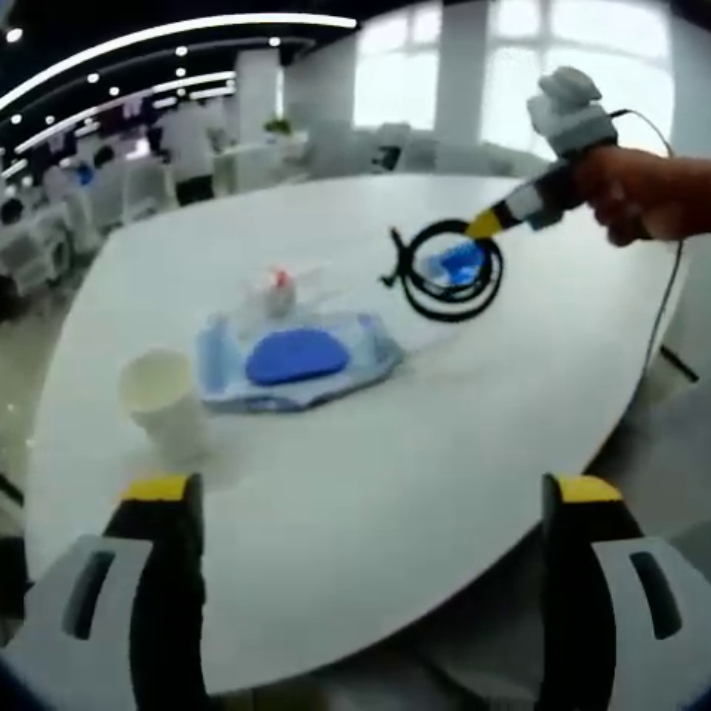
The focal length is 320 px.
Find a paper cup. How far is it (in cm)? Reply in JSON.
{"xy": [156, 384], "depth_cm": 20.5}
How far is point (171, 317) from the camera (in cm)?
39.2
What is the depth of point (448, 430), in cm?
27.8
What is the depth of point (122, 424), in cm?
25.1
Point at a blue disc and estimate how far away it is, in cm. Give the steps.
Pixel: (304, 354)
Edges: (246, 363), (344, 347)
Span in the image = sqrt((344 - 246)**2 + (363 - 347)**2) = 99 px
Real span ~ 10.7 cm
Depth = focal length * real span / span in the image = 320 * 10.7 / 99 = 34.6 cm
